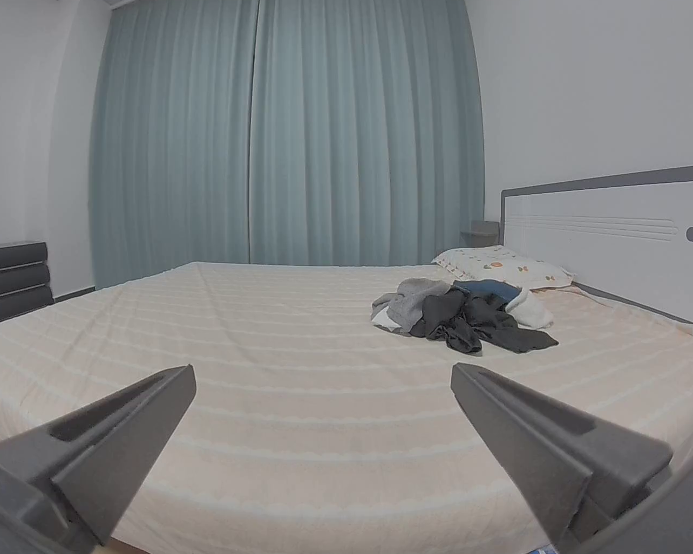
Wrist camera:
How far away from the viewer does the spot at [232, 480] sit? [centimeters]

Its depth is about 29 cm.

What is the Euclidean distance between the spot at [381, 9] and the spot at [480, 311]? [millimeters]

Estimated: 2258 mm.

